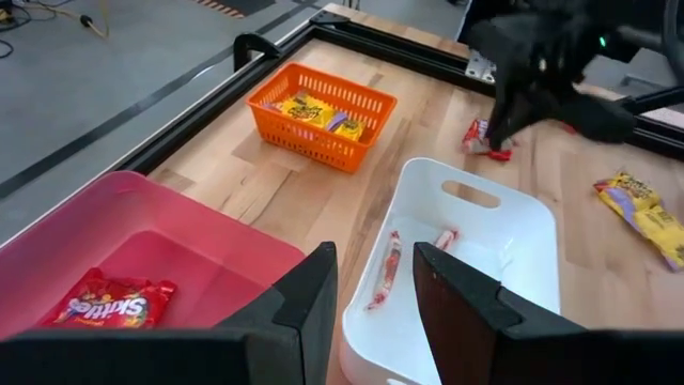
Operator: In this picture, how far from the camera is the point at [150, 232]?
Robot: 0.320 m
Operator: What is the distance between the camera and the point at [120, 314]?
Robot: 0.253 m
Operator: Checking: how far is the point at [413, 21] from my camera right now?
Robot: 2.938 m
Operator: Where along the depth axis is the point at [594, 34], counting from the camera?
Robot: 0.288 m
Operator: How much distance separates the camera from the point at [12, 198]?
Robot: 1.288 m
